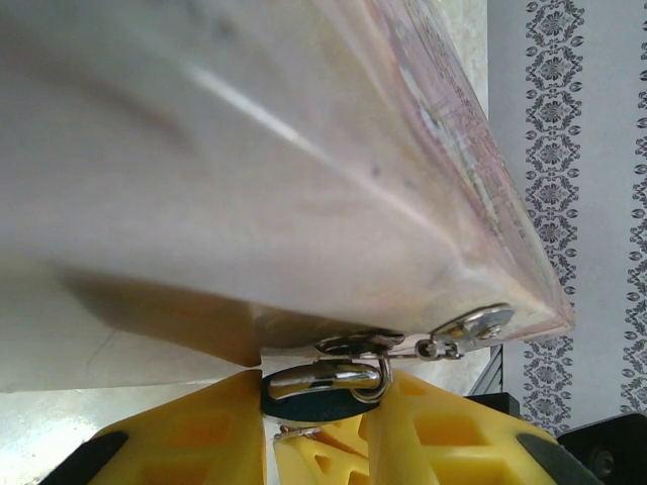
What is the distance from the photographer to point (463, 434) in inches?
2.71

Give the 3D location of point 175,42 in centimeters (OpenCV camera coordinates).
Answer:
(-1.1, -1.6, 3.1)

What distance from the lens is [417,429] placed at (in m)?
0.07

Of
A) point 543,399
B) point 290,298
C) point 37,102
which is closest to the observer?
point 37,102

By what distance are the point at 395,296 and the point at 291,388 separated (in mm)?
28

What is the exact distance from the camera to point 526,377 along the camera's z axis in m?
0.67

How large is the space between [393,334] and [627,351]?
675mm

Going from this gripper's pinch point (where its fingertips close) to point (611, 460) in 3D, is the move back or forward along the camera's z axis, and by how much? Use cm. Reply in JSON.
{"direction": "forward", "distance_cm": 2.5}

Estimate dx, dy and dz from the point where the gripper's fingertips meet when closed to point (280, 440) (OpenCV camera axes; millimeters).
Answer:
(-13, 31, 40)

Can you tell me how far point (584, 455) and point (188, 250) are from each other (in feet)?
0.48

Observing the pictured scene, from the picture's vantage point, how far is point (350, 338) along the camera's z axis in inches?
3.10

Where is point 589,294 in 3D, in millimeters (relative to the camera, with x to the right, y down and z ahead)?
(409, 73, 589)

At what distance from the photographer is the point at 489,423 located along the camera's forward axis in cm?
6.7

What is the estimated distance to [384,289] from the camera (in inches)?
2.42

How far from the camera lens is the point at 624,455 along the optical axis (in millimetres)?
115

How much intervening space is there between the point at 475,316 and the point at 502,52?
649 mm

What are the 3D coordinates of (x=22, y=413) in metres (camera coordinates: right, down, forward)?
(-0.103, 0.059, 0.137)

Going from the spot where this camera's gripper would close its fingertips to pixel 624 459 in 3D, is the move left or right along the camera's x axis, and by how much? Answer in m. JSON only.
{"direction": "right", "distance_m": 0.089}

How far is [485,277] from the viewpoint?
2.57 inches

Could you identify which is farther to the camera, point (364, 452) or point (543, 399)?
point (543, 399)

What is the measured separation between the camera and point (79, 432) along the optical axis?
0.15 m

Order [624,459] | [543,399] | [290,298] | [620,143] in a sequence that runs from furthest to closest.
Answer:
1. [543,399]
2. [620,143]
3. [624,459]
4. [290,298]

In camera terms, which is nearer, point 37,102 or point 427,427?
point 37,102

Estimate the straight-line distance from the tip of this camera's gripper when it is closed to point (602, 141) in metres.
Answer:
0.62

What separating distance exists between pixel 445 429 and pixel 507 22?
676mm

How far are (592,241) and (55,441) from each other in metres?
0.66

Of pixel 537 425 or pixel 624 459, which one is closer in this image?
pixel 624 459
